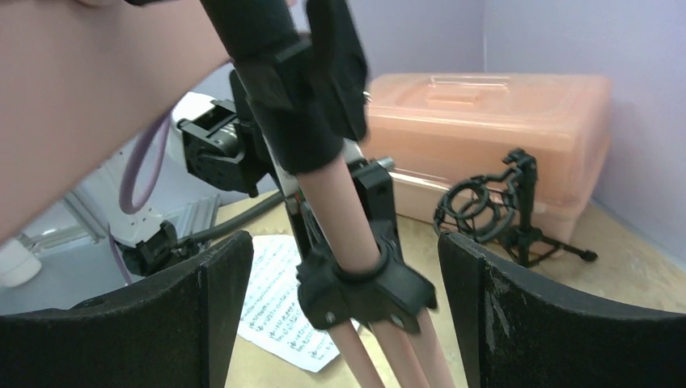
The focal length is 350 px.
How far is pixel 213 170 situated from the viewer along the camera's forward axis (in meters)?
0.32

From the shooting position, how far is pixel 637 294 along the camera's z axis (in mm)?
446

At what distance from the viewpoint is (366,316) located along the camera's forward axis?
0.16 m

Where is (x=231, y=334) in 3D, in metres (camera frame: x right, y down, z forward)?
(-0.042, 0.048, 0.124)

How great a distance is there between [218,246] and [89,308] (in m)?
0.05

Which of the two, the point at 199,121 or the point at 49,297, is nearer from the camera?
the point at 199,121

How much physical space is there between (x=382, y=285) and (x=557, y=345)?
3.32 inches

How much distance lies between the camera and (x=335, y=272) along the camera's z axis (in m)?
0.15

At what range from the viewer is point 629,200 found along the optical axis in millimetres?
546

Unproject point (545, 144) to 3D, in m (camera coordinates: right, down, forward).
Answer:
(0.236, -0.067, 0.420)

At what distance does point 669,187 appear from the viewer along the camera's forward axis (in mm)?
479

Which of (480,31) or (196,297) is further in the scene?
(480,31)

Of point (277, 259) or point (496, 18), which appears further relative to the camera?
point (496, 18)

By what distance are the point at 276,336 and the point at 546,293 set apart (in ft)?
1.67

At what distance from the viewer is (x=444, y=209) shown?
42.0 centimetres

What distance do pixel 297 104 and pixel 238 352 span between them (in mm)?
511

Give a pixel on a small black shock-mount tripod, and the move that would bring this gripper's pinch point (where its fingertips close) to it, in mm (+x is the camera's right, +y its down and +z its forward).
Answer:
(493,210), offset (166, -3, 250)

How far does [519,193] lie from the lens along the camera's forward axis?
16.43 inches
